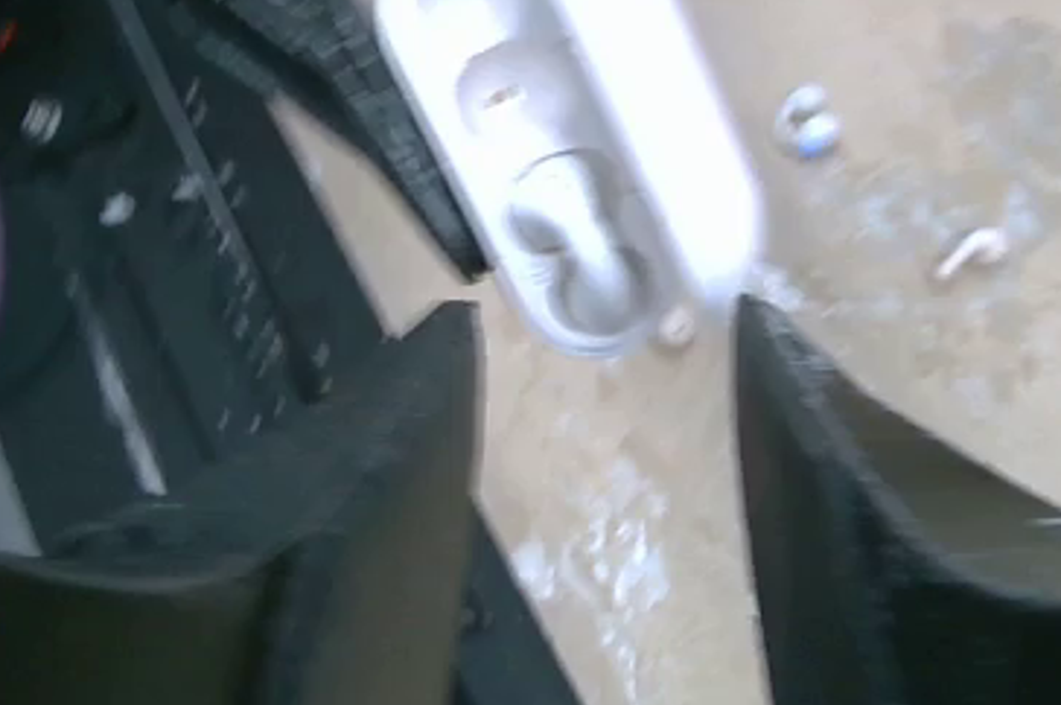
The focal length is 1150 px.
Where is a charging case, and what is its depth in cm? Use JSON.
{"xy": [540, 45], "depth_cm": 15.9}
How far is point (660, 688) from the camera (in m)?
0.405
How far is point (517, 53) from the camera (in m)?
0.159
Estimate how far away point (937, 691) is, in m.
0.054
